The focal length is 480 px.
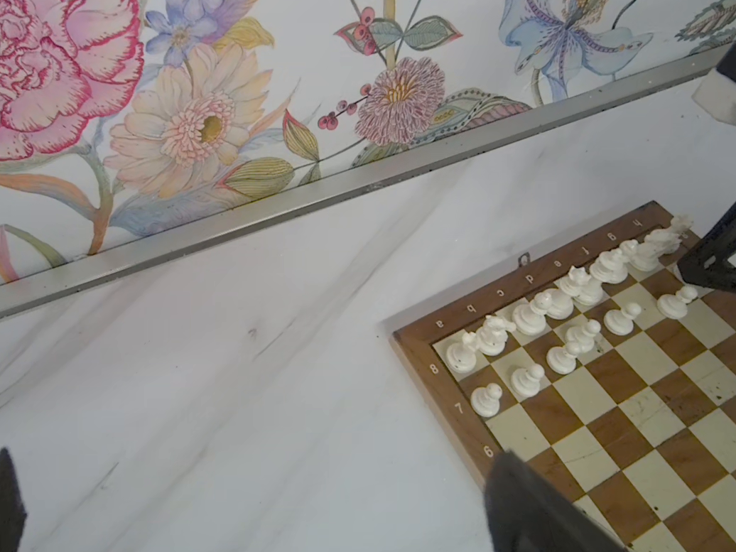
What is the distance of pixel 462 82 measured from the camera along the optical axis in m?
0.46

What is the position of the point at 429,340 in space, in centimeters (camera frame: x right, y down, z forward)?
(3.6, 3.8, 34.5)

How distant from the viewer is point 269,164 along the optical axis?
40.7 cm

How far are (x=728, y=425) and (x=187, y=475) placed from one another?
1.044 ft

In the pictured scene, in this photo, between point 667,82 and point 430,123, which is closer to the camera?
point 430,123

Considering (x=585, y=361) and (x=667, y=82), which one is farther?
(x=667, y=82)

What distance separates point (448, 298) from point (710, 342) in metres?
0.16

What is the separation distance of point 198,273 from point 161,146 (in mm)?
97

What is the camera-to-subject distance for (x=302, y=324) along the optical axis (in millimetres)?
353

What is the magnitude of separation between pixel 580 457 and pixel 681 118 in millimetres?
339

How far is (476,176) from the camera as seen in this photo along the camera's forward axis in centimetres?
44.2

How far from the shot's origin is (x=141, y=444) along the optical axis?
29.6 centimetres

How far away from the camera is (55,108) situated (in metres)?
0.27

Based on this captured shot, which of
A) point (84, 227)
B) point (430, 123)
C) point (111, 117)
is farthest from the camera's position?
point (430, 123)

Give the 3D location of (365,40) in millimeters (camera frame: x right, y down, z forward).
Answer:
(-3, -173, 367)

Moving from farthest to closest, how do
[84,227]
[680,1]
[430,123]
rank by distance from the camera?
[680,1] → [430,123] → [84,227]

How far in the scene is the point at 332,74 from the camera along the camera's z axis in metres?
0.37

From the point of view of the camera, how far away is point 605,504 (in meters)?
0.31

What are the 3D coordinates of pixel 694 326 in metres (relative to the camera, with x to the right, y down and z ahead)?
(0.204, 0.026, 0.378)

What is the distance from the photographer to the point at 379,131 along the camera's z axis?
449mm

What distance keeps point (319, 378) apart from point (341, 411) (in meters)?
0.02

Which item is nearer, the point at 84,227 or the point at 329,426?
the point at 329,426

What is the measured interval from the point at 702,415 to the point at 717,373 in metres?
0.03
